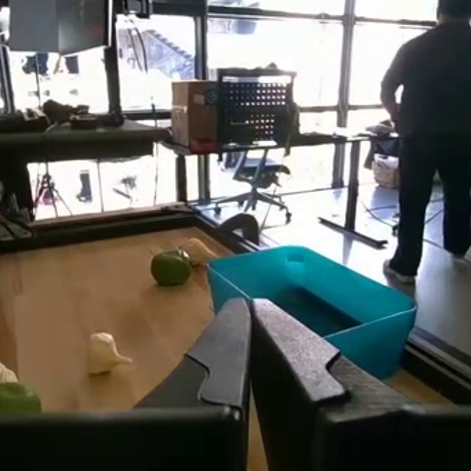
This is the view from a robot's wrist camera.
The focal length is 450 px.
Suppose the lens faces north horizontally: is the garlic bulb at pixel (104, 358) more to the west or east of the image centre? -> west
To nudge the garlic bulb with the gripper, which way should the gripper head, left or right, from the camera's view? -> left
